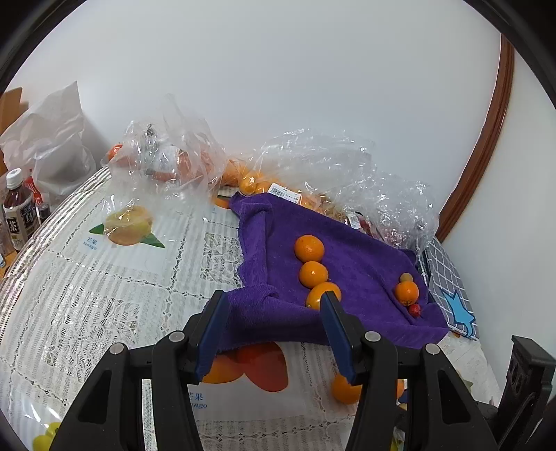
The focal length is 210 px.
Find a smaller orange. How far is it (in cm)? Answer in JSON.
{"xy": [406, 291], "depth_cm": 28.4}
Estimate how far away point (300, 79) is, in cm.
35.0
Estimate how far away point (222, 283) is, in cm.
20.3
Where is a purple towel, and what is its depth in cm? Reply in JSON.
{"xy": [267, 311], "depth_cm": 15.6}
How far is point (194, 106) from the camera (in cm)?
35.0
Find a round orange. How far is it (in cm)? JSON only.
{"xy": [313, 273], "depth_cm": 23.3}
